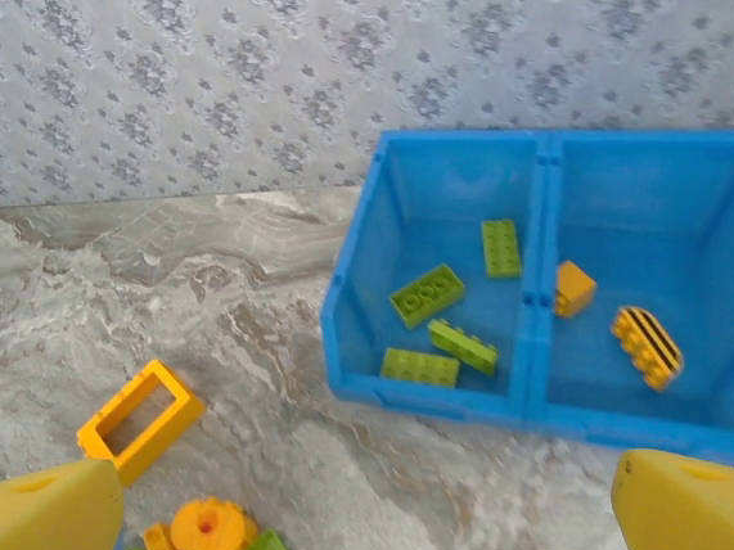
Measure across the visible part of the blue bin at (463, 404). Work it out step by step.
Actual size ≈ 24.7 cm
Edges: (546, 131), (546, 431)
Size in pixels = 431 − 131 = 300 px
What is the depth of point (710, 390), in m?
0.387
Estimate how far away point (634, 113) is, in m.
0.494
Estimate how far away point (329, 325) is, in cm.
37.7
